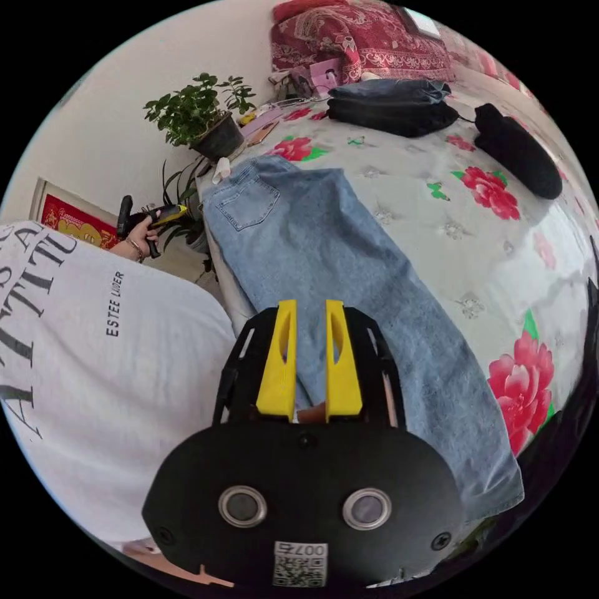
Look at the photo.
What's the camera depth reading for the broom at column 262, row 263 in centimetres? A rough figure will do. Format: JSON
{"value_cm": null}
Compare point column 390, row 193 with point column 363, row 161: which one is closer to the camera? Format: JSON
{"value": "point column 390, row 193"}
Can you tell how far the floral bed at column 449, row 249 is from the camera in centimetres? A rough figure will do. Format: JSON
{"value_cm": 24}
